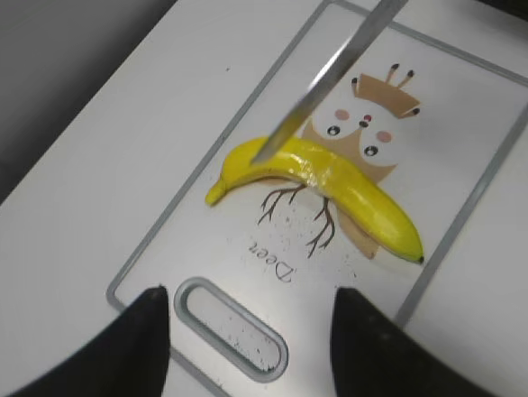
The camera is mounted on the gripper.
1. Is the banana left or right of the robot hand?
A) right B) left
A
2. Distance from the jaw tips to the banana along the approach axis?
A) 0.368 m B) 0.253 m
B
